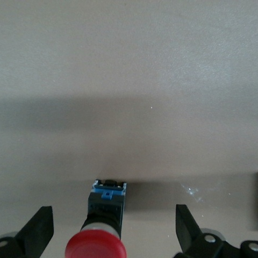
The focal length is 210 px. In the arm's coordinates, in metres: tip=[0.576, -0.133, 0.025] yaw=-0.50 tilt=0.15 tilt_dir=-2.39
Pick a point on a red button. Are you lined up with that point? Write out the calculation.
Red button: at (95, 245)
Where the gripper would land: (115, 209)
Offset right in the picture ~ -0.007 m
Offset up in the picture ~ 0.005 m (measured parallel to the ground, though from here the point appears below the landing spot)
Picture right, in the arm's axes = (cos(yaw), sin(yaw)) = (cos(-0.50), sin(-0.50)) = (0.878, -0.479)
Picture up, in the arm's axes = (-sin(yaw), cos(yaw)) = (0.479, 0.878)
Move = offset right * picture right + offset up * picture up = -0.007 * (0.878, -0.479) + 0.005 * (0.479, 0.878) = (-0.004, 0.008) m
New position = tip + move = (0.576, -0.133) + (-0.004, 0.008) = (0.572, -0.125) m
Length of the move = sqrt((-0.004)**2 + 0.008**2) = 0.009 m
Lined up (within 0.02 m)? 0.009 < 0.02, so yes
